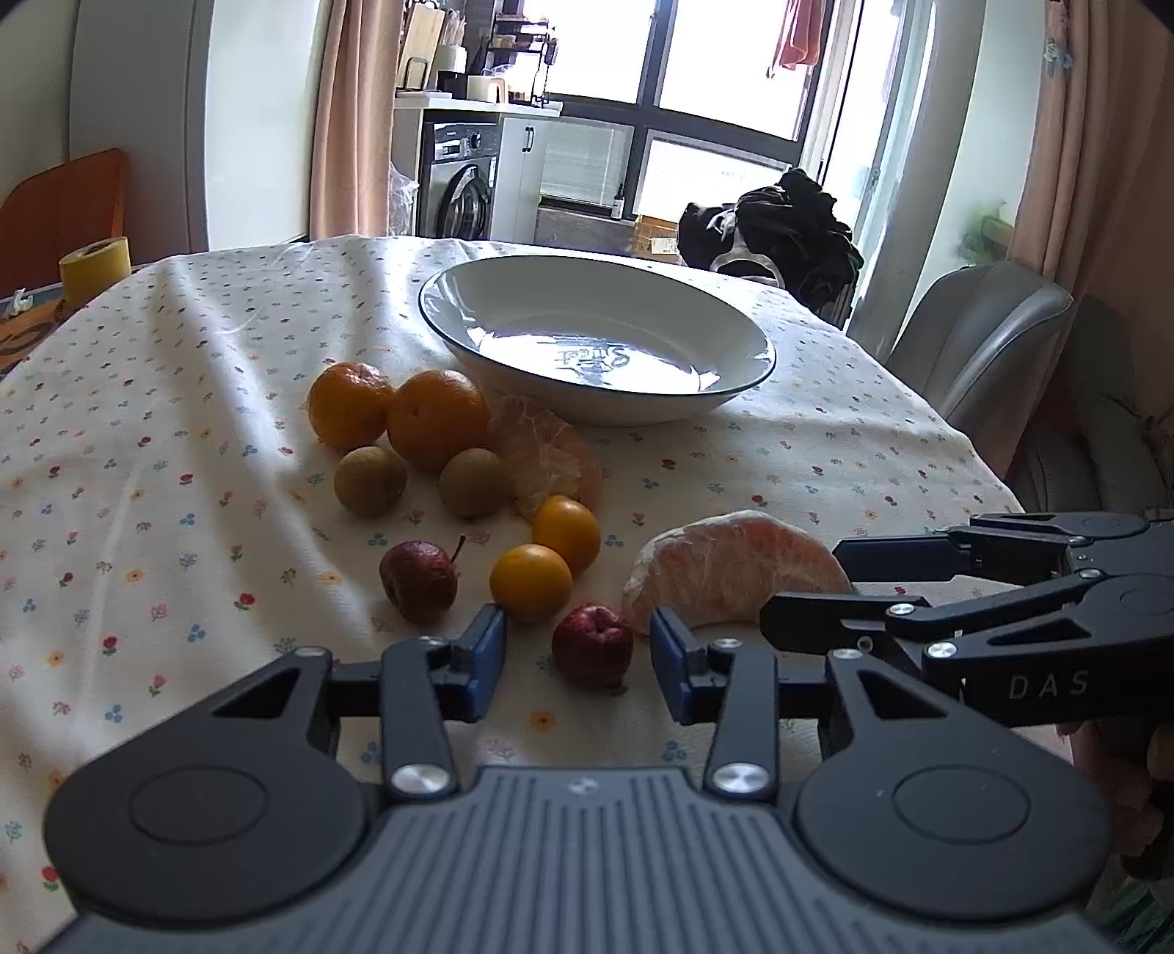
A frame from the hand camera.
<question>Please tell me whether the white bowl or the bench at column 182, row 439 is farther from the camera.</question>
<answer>white bowl</answer>
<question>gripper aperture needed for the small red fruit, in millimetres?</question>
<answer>24</answer>
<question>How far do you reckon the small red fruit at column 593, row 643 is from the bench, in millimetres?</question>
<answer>218</answer>
